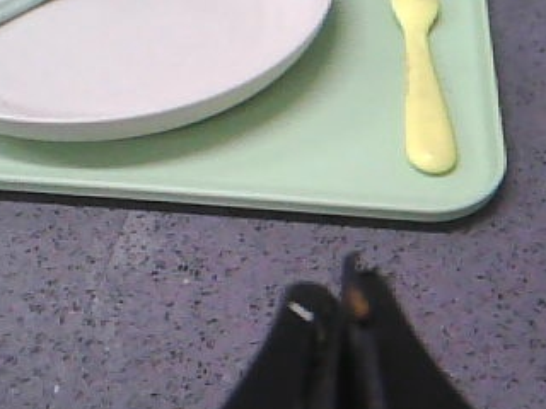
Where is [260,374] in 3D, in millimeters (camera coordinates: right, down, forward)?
(-1, 17, 90)

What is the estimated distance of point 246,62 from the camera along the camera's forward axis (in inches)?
16.08

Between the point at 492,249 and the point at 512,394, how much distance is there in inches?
2.49

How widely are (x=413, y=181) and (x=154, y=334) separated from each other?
0.12m

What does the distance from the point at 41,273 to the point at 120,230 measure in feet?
0.11

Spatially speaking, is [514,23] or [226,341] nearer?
[226,341]

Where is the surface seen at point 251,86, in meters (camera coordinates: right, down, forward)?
(-0.009, -0.051, 0.363)

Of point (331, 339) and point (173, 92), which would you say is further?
point (173, 92)

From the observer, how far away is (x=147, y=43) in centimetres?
41.8

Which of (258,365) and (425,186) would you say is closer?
(258,365)

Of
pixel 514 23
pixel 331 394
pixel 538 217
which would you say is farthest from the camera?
pixel 514 23

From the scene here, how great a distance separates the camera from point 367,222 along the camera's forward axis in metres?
0.34

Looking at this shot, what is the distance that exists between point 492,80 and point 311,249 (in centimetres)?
12.4

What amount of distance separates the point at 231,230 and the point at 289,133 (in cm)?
6.0

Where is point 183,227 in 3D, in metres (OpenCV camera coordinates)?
(-0.036, 0.009, 0.346)

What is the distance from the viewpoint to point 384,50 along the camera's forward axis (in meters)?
0.42

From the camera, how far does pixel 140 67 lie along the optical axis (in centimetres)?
40.6

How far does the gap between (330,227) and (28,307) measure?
0.12 meters

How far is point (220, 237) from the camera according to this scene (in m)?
0.34

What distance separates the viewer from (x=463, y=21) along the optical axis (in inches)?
17.17

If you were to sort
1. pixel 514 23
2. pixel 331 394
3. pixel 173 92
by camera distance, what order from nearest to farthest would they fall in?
pixel 331 394, pixel 173 92, pixel 514 23

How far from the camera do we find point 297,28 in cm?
40.7

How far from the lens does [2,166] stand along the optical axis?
1.203 feet
